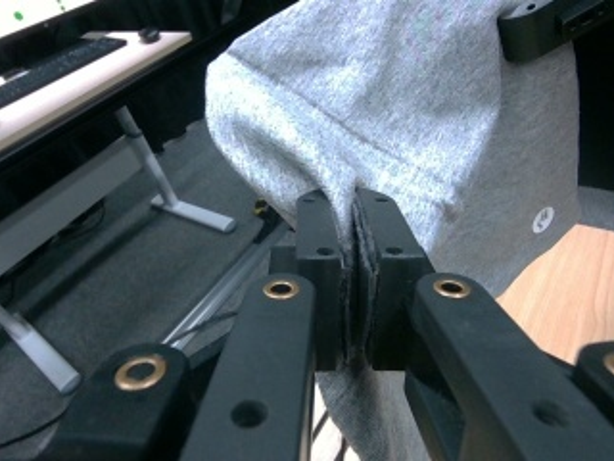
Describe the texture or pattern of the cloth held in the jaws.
Soft, heathered grey knit

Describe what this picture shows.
A black gripper pinches a piece of grey fabric above a wooden surface, with a desk holding a keyboard in the background.

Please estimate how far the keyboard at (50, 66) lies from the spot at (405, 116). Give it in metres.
roughly 1.43 m

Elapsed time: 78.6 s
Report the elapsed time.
The elapsed time is 78.6 s.

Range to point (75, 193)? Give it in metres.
Approximately 1.54 m.

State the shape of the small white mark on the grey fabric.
The small white mark is oval.

